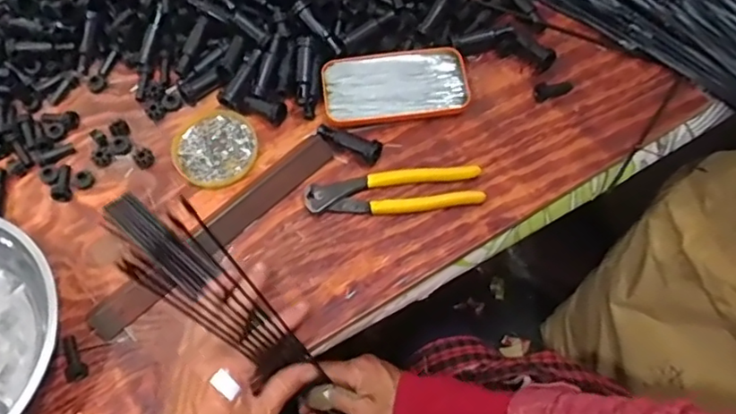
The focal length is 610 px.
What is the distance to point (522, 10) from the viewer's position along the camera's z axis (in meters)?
0.672

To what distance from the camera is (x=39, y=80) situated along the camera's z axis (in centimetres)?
63.3

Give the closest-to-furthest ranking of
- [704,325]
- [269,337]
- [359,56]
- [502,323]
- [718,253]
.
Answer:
[269,337], [359,56], [718,253], [704,325], [502,323]

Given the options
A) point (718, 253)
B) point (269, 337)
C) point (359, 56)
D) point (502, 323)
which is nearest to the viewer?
point (269, 337)

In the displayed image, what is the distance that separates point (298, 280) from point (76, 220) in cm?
22.6

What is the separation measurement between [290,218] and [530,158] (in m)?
0.241

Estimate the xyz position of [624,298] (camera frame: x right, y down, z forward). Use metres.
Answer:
(0.376, 0.134, 0.905)

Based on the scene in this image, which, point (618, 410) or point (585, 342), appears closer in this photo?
point (618, 410)

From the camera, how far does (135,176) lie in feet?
1.918

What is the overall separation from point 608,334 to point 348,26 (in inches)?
25.75

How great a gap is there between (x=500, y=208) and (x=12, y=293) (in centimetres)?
45.7

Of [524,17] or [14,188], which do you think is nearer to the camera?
[14,188]

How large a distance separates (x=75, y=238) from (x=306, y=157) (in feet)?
0.767

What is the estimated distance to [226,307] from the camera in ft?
1.623

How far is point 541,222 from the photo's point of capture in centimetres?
60.8

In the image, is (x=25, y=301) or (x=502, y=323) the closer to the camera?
(x=25, y=301)

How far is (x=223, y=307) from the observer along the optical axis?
0.495 metres

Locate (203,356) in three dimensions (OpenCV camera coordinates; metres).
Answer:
(-0.131, 0.119, 0.475)

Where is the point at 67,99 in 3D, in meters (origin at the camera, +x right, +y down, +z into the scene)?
(-0.323, -0.115, 0.636)

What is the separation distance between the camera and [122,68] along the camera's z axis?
65.3cm

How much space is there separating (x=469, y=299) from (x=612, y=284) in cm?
41.8

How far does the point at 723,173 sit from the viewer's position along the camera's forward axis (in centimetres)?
71.8

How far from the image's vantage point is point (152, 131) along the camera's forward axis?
628mm
